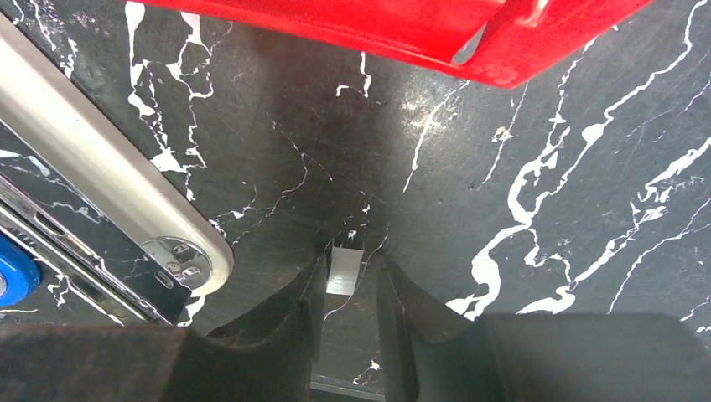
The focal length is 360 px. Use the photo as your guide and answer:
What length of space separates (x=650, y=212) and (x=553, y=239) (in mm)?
38

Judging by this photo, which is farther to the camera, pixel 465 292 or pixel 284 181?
pixel 465 292

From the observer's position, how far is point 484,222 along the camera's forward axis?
0.477ft

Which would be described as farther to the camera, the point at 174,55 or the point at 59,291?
the point at 59,291

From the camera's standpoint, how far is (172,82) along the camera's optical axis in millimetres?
108

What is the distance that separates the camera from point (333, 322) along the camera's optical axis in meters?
0.179

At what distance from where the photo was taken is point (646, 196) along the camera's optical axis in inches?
5.57

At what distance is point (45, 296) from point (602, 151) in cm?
23.5

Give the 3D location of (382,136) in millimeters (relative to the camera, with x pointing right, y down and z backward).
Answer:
(9, -23, -122)

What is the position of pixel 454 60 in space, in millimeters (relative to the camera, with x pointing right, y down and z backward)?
(22, -31, -79)

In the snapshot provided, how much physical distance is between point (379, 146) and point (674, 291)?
0.169m

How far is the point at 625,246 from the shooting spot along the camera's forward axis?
0.515ft

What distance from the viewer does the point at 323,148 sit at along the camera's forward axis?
0.124m

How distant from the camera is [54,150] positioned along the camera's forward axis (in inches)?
4.29

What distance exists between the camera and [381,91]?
0.371 feet

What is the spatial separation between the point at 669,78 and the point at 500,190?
0.061 metres

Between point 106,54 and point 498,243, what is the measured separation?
0.152m

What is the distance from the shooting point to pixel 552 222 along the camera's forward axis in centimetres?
14.7

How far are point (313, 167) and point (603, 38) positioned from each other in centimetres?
9.8

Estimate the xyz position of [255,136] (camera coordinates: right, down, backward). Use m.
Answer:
(-0.033, -0.023, -0.120)

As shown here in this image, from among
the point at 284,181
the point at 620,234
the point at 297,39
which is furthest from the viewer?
the point at 620,234

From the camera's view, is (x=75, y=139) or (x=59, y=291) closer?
(x=75, y=139)

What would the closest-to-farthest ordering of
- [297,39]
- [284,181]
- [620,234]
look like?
[297,39] < [284,181] < [620,234]
